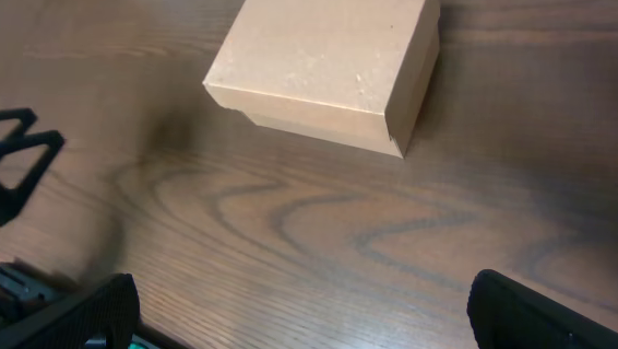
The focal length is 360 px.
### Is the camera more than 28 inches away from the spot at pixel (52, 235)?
no

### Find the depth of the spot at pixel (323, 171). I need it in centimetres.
around 39.5 centimetres

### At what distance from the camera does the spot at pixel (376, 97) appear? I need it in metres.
around 0.280 metres

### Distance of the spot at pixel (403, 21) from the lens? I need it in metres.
around 0.296 metres

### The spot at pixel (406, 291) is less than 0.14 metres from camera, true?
no

